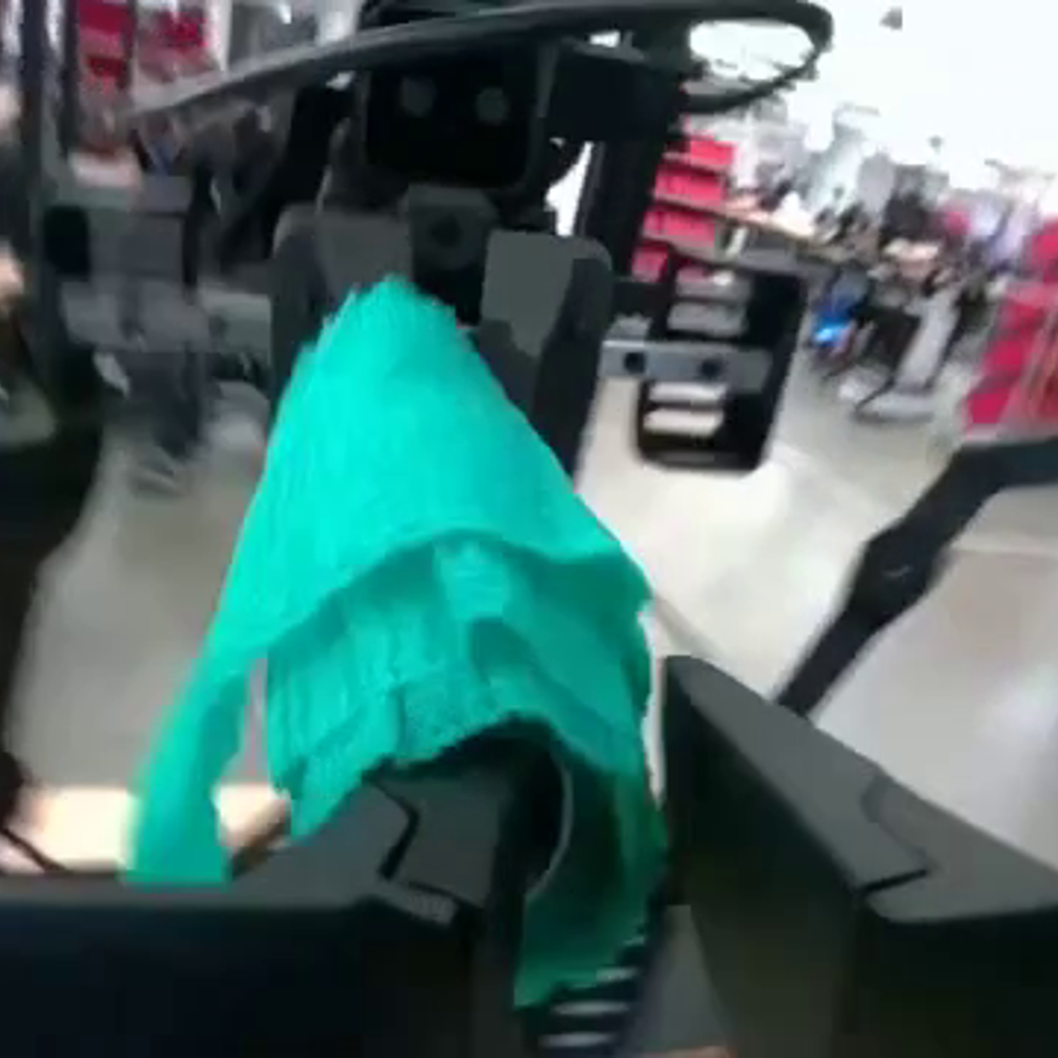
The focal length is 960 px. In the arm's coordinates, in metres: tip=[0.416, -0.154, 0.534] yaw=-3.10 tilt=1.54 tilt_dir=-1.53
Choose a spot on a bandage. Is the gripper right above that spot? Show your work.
Bandage: pixel (433, 562)
Going straight down, the gripper lands at: (596, 702)
Error right in the image ≈ -0.021 m
Error up in the image ≈ -0.003 m
Image right, in the arm's axes = (cos(yaw), sin(yaw)) = (cos(-3.10), sin(-3.10)) = (-0.999, -0.042)
Image up, in the arm's axes = (-sin(yaw), cos(yaw)) = (0.042, -0.999)
Move = error right × image right + error up × image up = -0.021 × (-0.999, -0.042) + (-0.003) × (0.042, -0.999) = (0.021, 0.004) m
Goal = tip + move = (0.416, -0.154) + (0.021, 0.004) = (0.437, -0.150) m
Length of the move = √(0.021² + 0.004²) = 0.021 m
Lined up (within 0.02 m)? 0.021 ≥ 0.02, so no
